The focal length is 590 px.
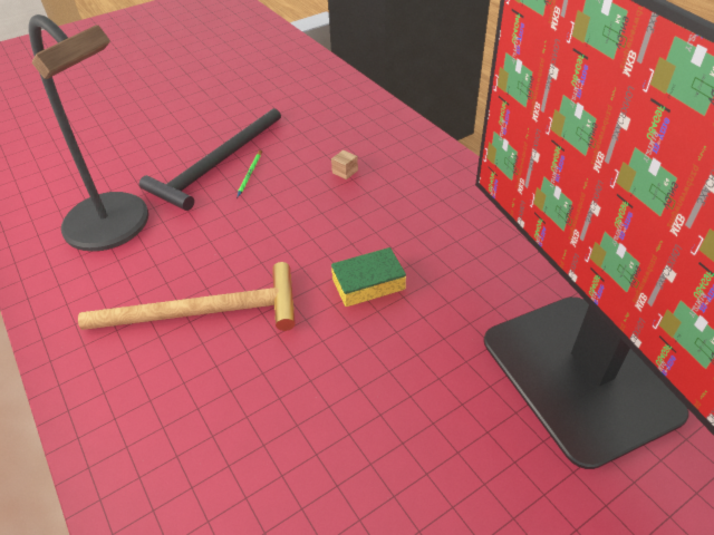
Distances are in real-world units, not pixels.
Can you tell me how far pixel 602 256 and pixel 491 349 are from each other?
20.8 centimetres

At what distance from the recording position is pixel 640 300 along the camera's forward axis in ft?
1.976

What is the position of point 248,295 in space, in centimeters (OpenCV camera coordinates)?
(-15.5, 4.0, 84.3)

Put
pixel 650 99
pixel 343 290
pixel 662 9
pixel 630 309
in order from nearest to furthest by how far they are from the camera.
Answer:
pixel 662 9
pixel 650 99
pixel 630 309
pixel 343 290

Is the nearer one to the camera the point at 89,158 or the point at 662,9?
the point at 662,9

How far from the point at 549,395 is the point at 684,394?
0.172m

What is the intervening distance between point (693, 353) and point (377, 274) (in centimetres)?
41.5

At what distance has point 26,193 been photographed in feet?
3.505

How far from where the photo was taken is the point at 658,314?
585 millimetres

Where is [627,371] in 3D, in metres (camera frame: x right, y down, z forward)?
(0.342, 0.132, 0.751)

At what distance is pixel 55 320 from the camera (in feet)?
2.814

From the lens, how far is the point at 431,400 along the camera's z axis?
74.4 centimetres

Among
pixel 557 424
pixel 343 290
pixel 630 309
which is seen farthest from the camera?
pixel 343 290

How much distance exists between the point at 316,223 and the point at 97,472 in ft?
1.597

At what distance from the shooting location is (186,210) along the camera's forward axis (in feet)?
3.323

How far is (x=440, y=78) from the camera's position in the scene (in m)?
2.229

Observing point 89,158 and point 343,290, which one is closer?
point 343,290

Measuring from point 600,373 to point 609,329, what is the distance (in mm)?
74

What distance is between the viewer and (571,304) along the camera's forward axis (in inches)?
32.67

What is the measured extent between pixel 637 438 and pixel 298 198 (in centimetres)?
63.2

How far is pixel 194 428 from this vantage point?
28.69 inches

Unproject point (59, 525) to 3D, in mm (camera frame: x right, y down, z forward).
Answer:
(-577, 501, 1151)

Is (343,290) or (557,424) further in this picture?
(343,290)
